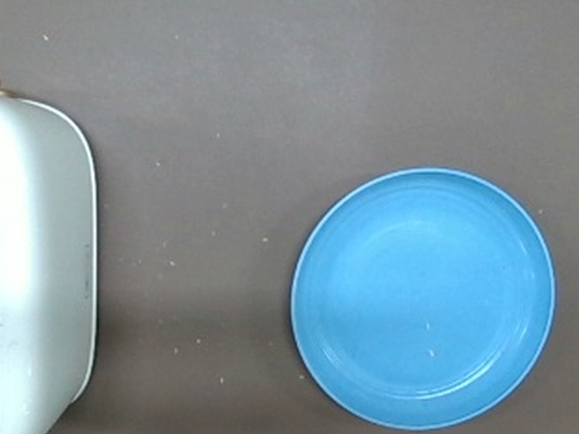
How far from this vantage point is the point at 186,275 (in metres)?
0.55

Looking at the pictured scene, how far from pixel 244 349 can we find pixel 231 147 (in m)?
0.15

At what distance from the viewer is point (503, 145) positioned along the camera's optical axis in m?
0.56

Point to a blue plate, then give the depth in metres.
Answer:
[425, 299], 0.555 metres

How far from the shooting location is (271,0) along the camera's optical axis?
0.54 meters

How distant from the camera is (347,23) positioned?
546 millimetres

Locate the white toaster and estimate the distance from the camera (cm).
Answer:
[21,280], 38.3 cm

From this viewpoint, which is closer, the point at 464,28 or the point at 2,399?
the point at 2,399

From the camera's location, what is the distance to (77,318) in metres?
0.48

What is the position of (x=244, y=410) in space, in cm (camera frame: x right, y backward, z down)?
(-3.6, -55.8, 15.4)

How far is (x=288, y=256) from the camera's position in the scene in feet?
1.81

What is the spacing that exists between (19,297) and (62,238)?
0.06 m

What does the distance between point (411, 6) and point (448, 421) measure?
1.025 ft

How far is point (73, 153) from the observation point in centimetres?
48.5

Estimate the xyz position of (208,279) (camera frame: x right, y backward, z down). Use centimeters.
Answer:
(-6.2, -55.0, 4.8)

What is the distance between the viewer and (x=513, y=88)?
557 mm

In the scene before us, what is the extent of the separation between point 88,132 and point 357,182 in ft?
0.67
